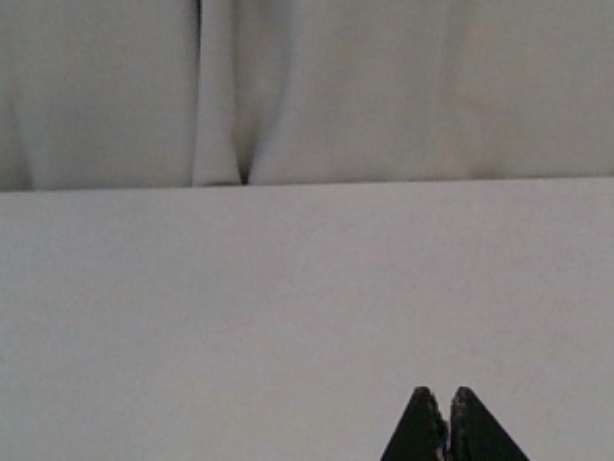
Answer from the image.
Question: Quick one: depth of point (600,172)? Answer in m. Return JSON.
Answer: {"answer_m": 0.541}

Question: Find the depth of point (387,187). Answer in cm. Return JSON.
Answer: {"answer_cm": 54.3}

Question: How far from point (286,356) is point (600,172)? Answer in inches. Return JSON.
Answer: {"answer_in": 10.5}

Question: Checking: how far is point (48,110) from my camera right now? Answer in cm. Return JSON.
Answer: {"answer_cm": 50.4}

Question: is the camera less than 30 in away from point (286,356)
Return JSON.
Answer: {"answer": true}

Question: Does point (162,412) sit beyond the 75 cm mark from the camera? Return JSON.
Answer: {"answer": false}

